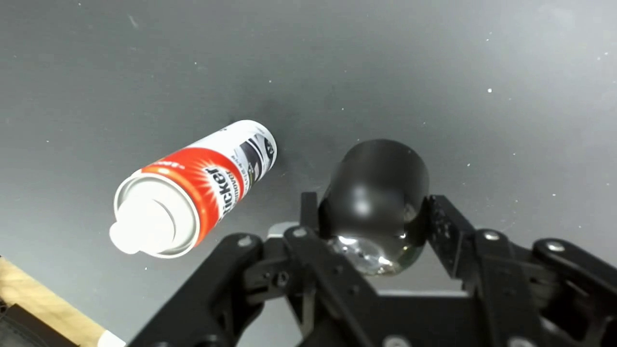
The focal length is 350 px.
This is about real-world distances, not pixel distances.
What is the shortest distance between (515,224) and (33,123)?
0.476 meters

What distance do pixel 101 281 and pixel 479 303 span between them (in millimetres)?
459

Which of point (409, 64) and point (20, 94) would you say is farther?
point (20, 94)

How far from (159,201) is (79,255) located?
0.317 meters

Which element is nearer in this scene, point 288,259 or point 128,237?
point 288,259

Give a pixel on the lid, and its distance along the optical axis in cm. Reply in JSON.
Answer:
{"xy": [379, 193], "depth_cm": 15.1}

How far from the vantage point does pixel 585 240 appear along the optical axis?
29.7cm

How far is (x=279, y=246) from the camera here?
0.123 m

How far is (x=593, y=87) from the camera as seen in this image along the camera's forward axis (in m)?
0.257

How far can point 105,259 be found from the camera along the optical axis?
41.4 cm

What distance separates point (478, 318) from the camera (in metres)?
0.087

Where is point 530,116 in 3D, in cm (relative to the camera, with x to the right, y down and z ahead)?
(16.9, -4.5, 27.2)

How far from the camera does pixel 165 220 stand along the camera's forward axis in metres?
0.182

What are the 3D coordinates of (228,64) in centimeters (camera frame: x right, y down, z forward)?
(-7.0, -9.5, 30.3)

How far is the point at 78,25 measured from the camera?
1.043 feet

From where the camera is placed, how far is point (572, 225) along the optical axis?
29.5cm

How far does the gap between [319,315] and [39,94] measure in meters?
0.389

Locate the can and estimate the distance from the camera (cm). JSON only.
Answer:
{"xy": [207, 183], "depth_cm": 20.3}

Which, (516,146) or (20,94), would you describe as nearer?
(516,146)
